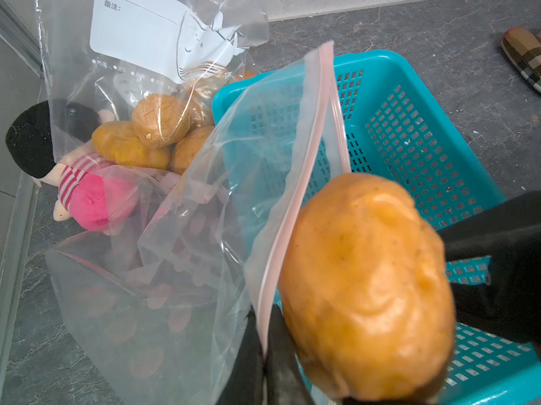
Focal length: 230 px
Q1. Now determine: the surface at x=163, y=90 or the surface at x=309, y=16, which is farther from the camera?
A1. The surface at x=309, y=16.

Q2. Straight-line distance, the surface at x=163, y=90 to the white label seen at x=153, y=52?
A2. About 34 mm.

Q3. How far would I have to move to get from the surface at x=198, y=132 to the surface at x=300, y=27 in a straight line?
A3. About 362 mm.

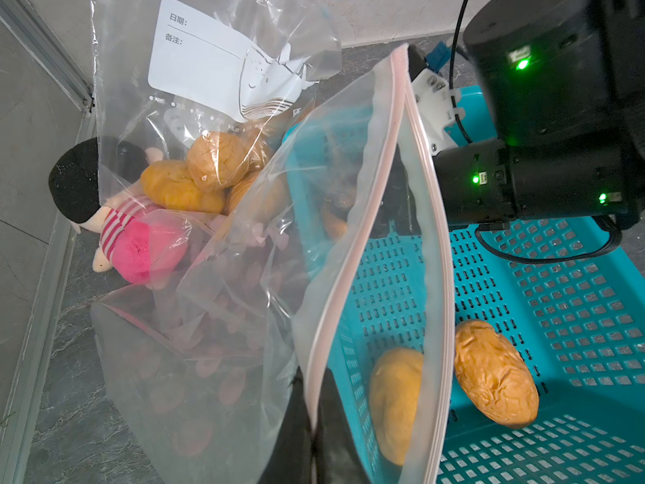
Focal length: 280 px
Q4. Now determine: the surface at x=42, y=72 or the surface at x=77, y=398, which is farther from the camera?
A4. The surface at x=42, y=72.

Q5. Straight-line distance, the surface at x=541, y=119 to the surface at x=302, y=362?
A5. About 157 mm.

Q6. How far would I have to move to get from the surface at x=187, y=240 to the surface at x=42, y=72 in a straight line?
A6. About 425 mm.

